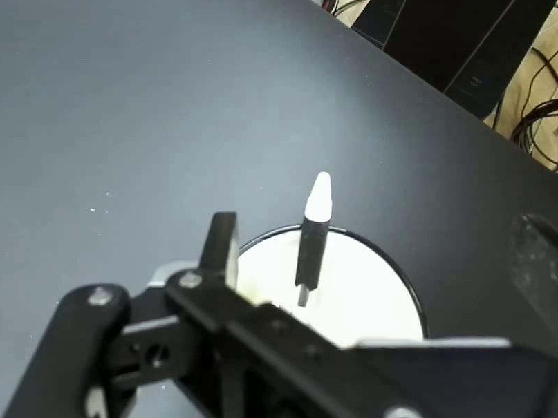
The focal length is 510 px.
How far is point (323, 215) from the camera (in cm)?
20.5
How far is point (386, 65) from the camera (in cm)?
35.8
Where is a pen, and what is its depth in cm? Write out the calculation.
Location: (317, 209)
Edges: (301, 306), (324, 172)
Span in the image = √((324 − 301)² + (306 − 172)²) = 136 px
Real span ≈ 5.8 cm
Distance from the camera = focal length × real span ÷ span in the image = 510 × 5.8 ÷ 136 = 21.8 cm
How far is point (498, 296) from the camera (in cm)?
30.7
